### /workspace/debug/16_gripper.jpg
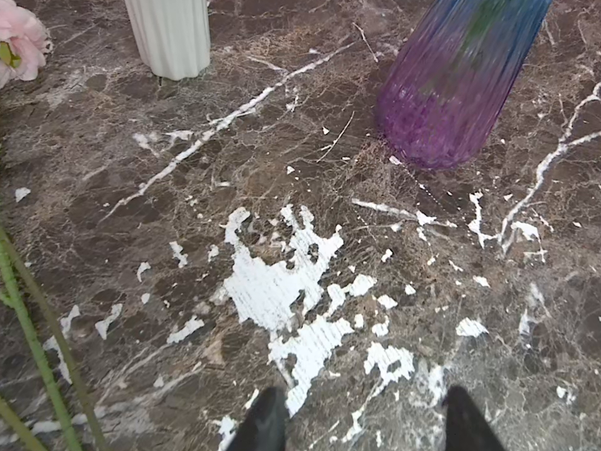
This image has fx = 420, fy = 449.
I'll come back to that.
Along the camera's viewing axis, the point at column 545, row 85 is 17.1 inches out.
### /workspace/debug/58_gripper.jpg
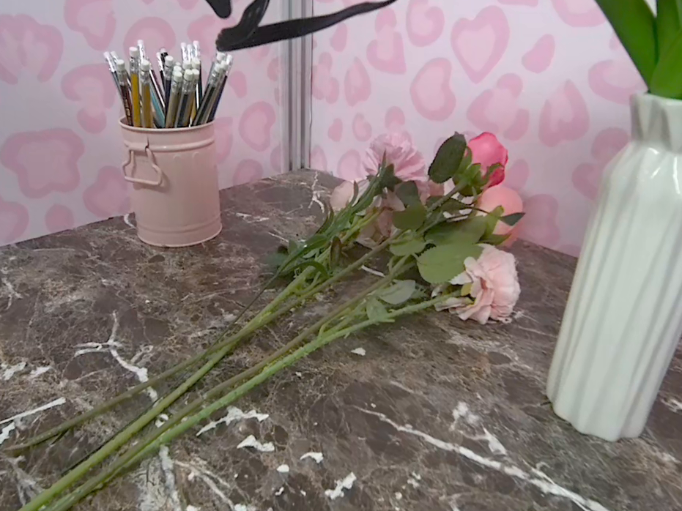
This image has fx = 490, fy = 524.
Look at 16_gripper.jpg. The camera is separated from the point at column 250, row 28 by 16.5 inches.
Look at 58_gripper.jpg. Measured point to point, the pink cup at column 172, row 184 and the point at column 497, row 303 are 12.6 inches apart.
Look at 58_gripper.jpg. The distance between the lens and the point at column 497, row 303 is 15.6 inches.
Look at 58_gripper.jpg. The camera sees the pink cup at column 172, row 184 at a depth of 19.1 inches.
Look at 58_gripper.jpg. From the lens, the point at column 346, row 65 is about 28.8 inches away.
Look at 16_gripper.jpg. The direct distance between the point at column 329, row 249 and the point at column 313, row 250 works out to 0.5 inches.
